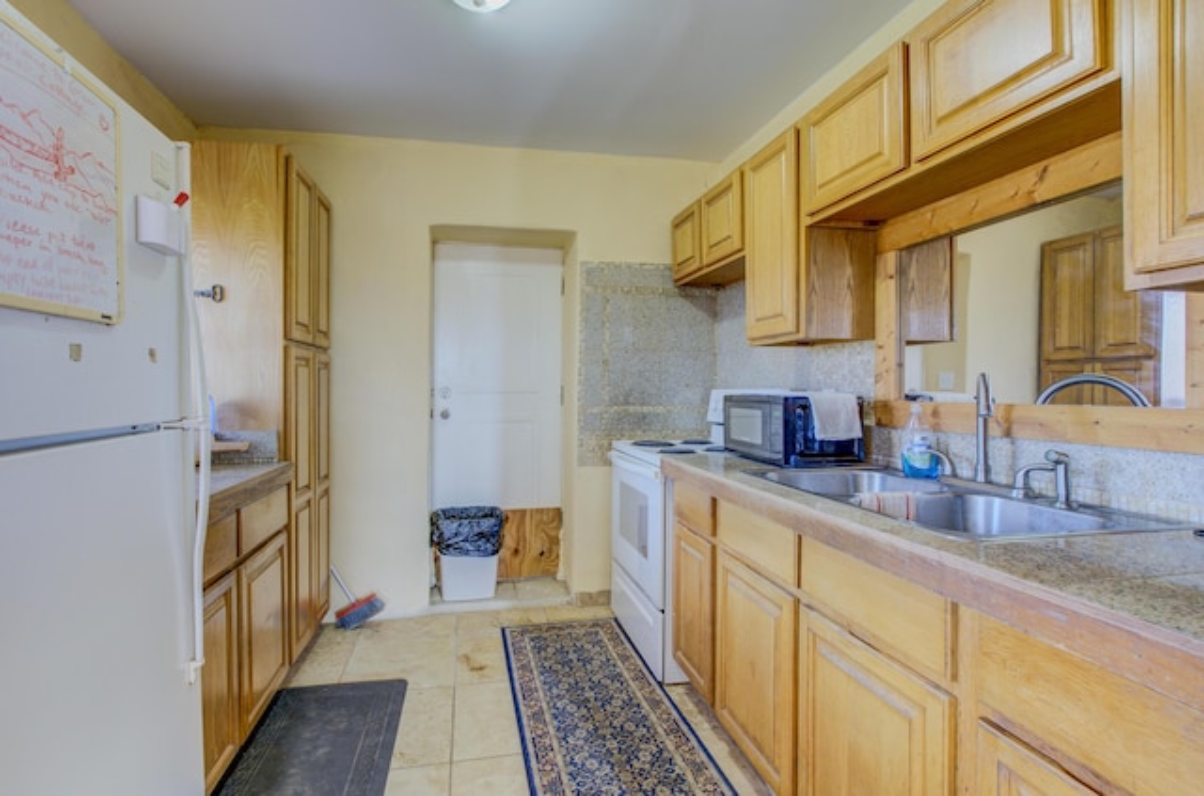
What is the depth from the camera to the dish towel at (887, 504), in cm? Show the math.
Opposite edges: (851, 502), (915, 502)
Actual size parallel to the image plane ≈ 17.3 cm
Size in the image = 915 - 851 = 64 px
Focal length ≈ 600 px
Distance = focal length · actual size / size in the image = 600 · 17.3 / 64 = 162.2 cm
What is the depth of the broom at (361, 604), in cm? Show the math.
Opposite edges: (336, 568), (336, 627)
Actual size parallel to the image plane ≈ 28.8 cm
Size in the image = 627 - 568 = 59 px
Distance = focal length · actual size / size in the image = 600 · 28.8 / 59 = 292.9 cm
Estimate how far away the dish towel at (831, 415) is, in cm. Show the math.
Opposite edges: (811, 415), (860, 415)
Actual size parallel to the image plane ≈ 16.9 cm
Size in the image = 860 - 811 = 49 px
Distance = focal length · actual size / size in the image = 600 · 16.9 / 49 = 206.9 cm
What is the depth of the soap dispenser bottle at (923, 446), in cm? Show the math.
Opposite edges: (913, 402), (931, 479)
Actual size parallel to the image plane ≈ 23.9 cm
Size in the image = √((931 - 913)² + (479 - 402)²) = 79 px
Distance = focal length · actual size / size in the image = 600 · 23.9 / 79 = 181.5 cm
